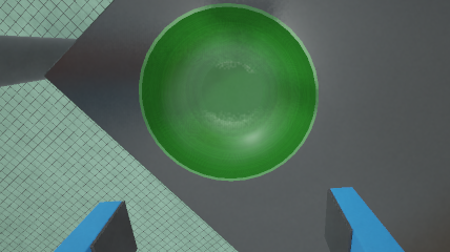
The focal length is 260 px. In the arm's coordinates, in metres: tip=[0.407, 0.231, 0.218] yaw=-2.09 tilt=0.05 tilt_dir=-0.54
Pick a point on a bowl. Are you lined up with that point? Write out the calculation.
Bowl: pixel (228, 91)
Spot straight below the gripper: (239, 101)
Offset right in the image: about -0.013 m
Offset up in the image: about 0.012 m
Image right, in the arm's axes = (cos(yaw), sin(yaw)) = (cos(-2.09), sin(-2.09)) = (-0.496, -0.868)
Image up, in the arm's axes = (-sin(yaw), cos(yaw)) = (0.868, -0.496)
Move = offset right * image right + offset up * image up = -0.013 * (-0.496, -0.868) + 0.012 * (0.868, -0.496) = (0.017, 0.005) m
Goal = tip + move = (0.407, 0.231) + (0.017, 0.005) = (0.424, 0.236) m
Length of the move = sqrt(0.017^2 + 0.005^2) = 0.018 m
Lined up (within 0.02 m)? 0.018 < 0.02, so yes
